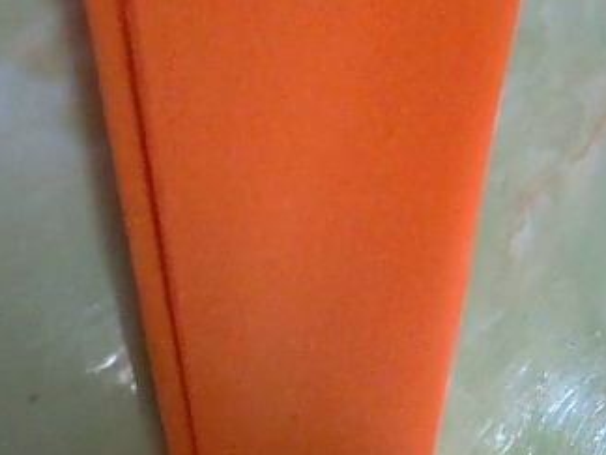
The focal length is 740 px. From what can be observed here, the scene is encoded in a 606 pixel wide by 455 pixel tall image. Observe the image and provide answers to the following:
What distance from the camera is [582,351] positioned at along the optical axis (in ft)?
0.402

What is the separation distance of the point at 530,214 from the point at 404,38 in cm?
4.0

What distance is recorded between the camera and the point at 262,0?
0.214ft

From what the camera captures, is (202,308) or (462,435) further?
(462,435)

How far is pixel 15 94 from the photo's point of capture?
5.6 cm

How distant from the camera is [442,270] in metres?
0.086

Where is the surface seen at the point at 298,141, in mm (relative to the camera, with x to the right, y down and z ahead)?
(0, -8, 70)

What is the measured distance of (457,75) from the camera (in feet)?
0.270

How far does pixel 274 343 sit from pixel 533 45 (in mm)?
57

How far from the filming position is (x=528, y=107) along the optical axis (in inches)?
3.94

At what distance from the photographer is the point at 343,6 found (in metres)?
0.071

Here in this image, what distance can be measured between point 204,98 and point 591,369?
0.094 metres

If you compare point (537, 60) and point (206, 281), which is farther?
point (537, 60)

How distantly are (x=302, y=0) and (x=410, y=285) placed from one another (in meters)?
0.033

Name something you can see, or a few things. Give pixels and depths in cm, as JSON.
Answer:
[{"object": "orange paper sheet", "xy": [328, 184], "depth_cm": 7.3}]

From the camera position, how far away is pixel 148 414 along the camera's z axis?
6.6 cm

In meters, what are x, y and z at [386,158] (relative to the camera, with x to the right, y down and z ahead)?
(0.009, -0.007, 0.077)
